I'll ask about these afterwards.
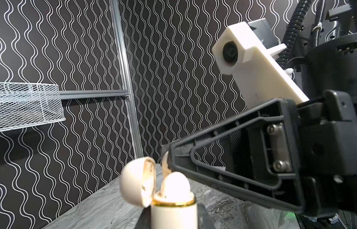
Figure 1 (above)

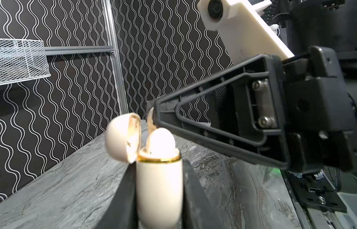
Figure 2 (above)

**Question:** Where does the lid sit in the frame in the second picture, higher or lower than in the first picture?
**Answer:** higher

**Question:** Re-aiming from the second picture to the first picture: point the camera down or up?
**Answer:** up

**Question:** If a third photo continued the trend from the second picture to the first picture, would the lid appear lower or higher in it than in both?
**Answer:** lower

